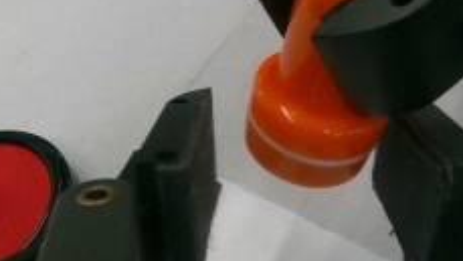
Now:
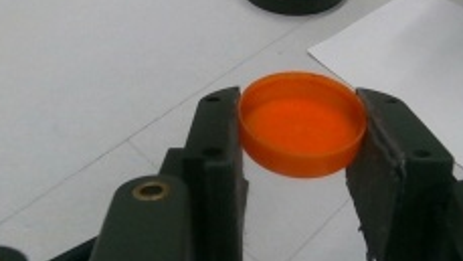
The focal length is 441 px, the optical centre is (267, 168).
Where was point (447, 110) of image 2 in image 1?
out of view
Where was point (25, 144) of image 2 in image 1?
out of view
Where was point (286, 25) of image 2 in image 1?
out of view
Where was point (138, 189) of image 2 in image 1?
on the gripper
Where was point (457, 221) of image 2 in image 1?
on the gripper
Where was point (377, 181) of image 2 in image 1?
on the gripper
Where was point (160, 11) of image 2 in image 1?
out of view
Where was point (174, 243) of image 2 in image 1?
on the gripper
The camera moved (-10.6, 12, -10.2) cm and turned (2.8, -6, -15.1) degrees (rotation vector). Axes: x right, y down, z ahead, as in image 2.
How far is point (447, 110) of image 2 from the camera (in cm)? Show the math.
Same point in image 1: out of view, so can't triangulate
Depth ≈ 21.7 cm
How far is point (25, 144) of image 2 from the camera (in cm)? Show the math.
Same point in image 1: out of view, so can't triangulate
Depth ≈ 19.6 cm
